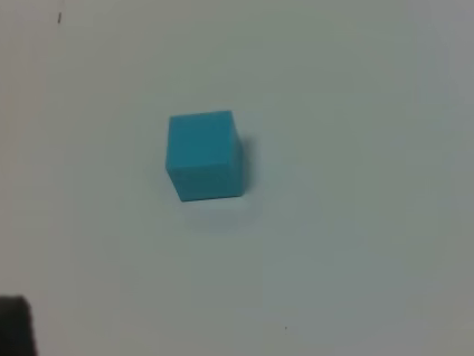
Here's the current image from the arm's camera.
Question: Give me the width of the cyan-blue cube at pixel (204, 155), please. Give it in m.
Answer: ~0.051 m

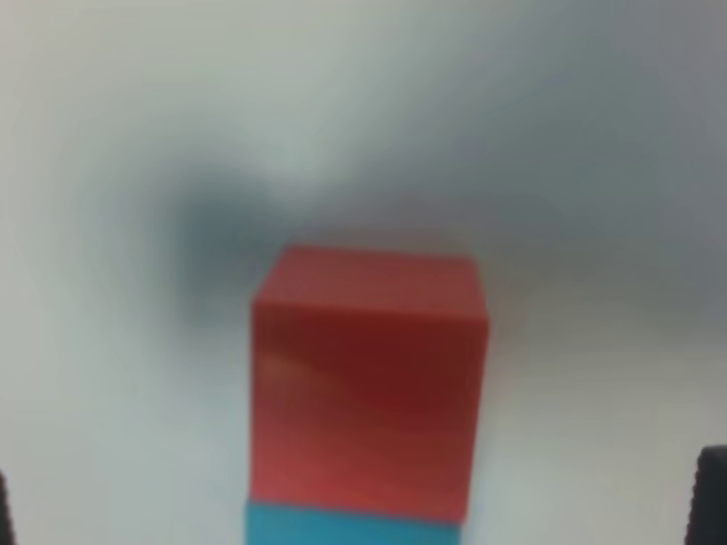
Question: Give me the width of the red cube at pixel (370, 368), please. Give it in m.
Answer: ~0.041 m

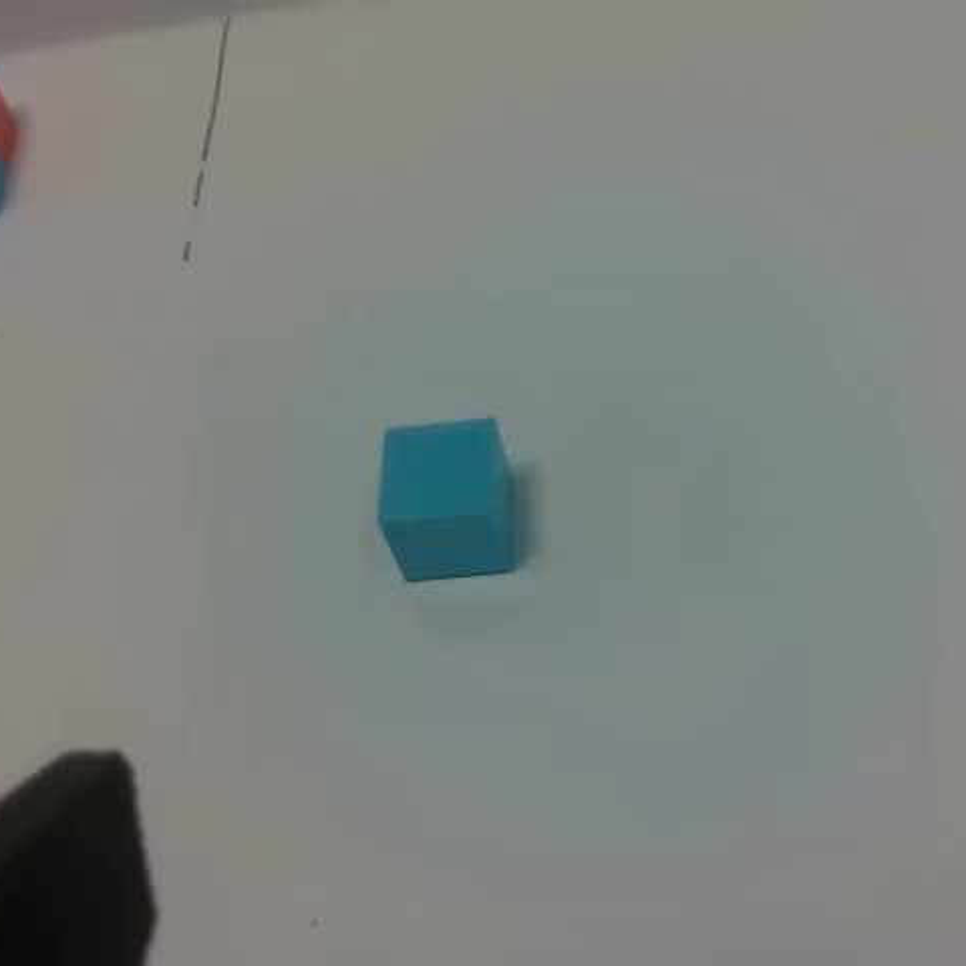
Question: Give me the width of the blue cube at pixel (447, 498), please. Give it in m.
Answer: ~0.050 m

